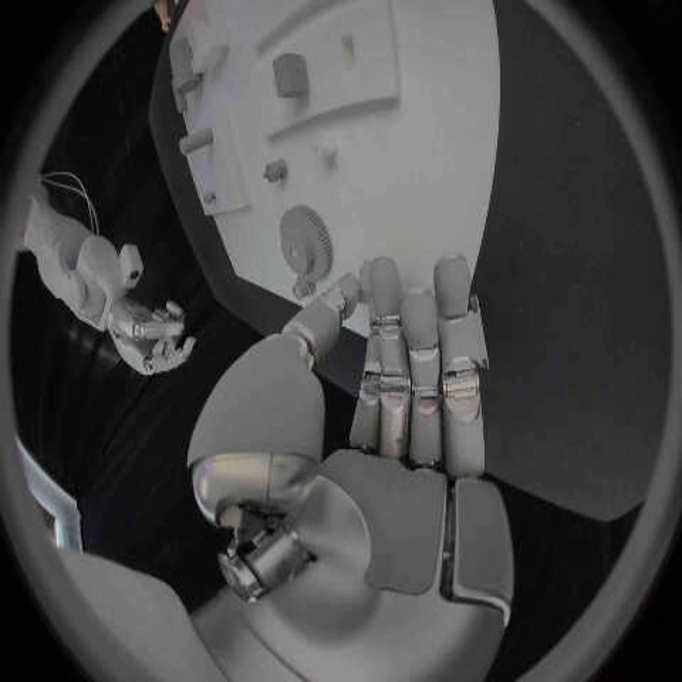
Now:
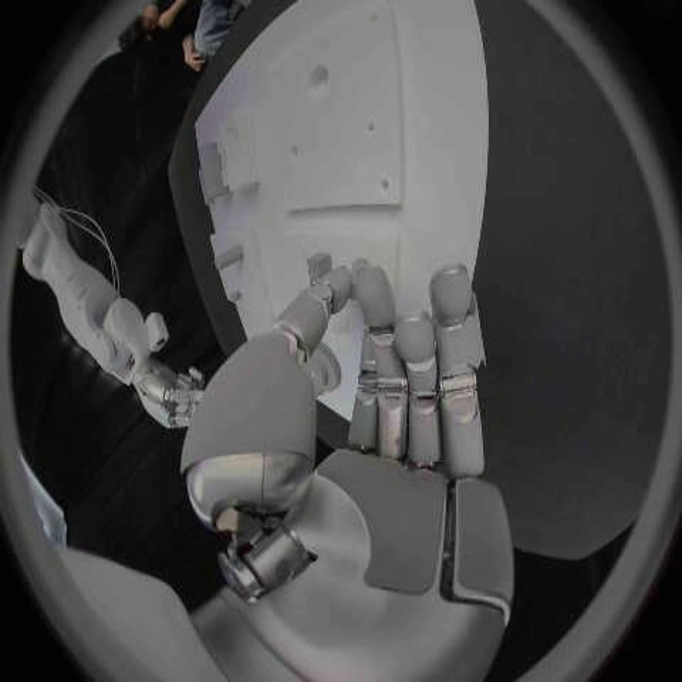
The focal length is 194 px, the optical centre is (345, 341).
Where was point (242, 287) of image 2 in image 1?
[216, 186]
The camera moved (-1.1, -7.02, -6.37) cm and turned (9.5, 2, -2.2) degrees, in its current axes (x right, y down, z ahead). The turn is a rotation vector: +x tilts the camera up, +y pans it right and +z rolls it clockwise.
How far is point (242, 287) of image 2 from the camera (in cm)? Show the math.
Same point in image 1: (216, 186)
Lens distortion: too large to triangulate
Depth by eye ≈ 27.0 cm
